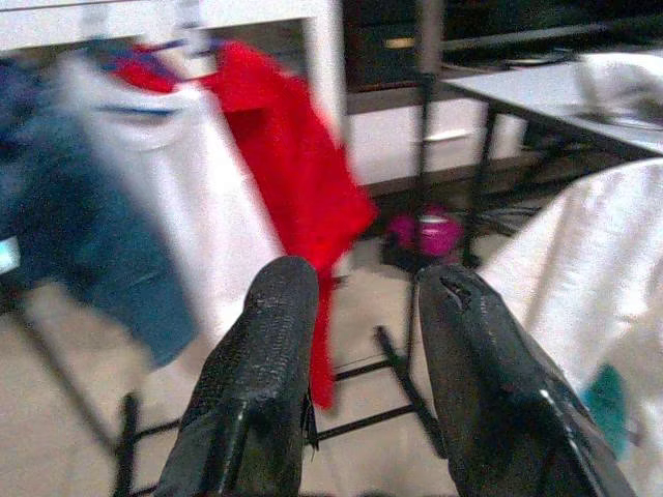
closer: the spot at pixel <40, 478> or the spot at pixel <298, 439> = the spot at pixel <298, 439>
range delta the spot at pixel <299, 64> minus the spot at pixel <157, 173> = 0.392 meters
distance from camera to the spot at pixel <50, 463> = 0.877 meters
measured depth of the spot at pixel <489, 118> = 0.748 meters
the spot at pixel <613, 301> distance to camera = 0.335 meters
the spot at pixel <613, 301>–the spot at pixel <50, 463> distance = 1.064 meters
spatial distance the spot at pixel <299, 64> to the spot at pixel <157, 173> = 0.527 meters
